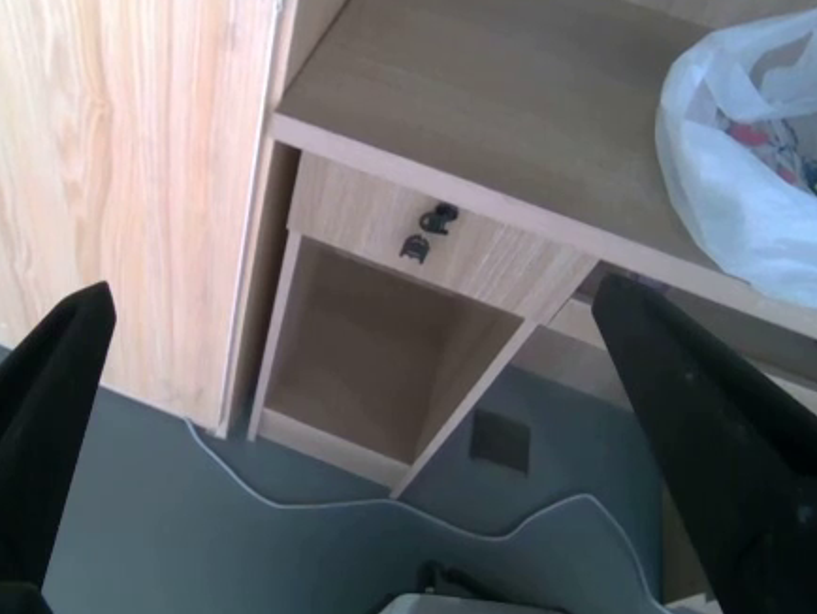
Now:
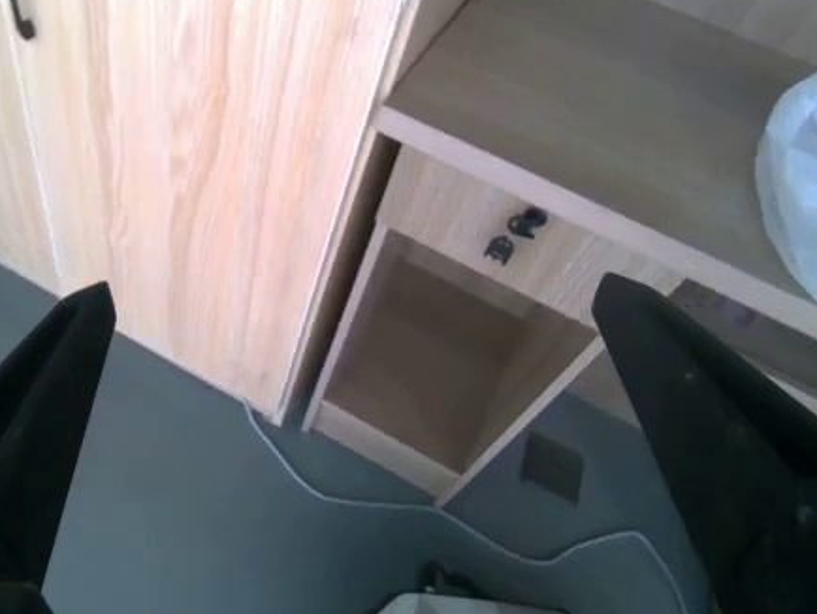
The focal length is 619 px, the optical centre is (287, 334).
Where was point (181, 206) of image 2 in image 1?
[84, 232]
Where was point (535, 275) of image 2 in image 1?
[454, 270]
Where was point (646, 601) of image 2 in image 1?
[602, 561]
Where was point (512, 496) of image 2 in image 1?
[465, 476]
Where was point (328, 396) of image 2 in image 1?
[269, 404]
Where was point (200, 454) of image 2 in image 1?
[145, 480]
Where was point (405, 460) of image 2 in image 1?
[355, 457]
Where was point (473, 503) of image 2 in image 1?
[427, 490]
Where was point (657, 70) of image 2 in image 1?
[553, 45]
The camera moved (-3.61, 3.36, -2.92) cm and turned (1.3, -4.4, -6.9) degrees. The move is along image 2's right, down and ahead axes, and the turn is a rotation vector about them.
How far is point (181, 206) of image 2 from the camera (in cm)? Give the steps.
Same point in image 1: (84, 232)
Lens distortion: small
With the camera's turn undone = (84, 232) rotated by (-1.3, 4.4, 6.9) degrees = (148, 228)
Parallax in x = 148 − 181 = -33 px
Pixels from centre = 148 − 287 = -139 px
Depth = (focal length × move right − pixels from centre × move ahead) / parallax = (619 × (-3.61) − (-139) × (-2.92)) / (-33) = (-2234.59 − 405.88) / (-33) = -2640.47 / (-33) = 80.0 cm
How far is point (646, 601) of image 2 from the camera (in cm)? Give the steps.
Same point in image 1: (602, 561)
Lens distortion: small
With the camera's turn undone = (602, 561) rotated by (-1.3, 4.4, 6.9) degrees = (635, 628)
Parallax in y = 628 − 601 = 27 px
Pixels from centre = 628 − 334 = 294 px
Depth = (focal length × move down − pixels from centre × move ahead) / parallax = (619 × 3.36 − 294 × (-2.92)) / 27 = (2079.84 − (-858.48)) / 27 = 2938.32 / 27 = 108.8 cm
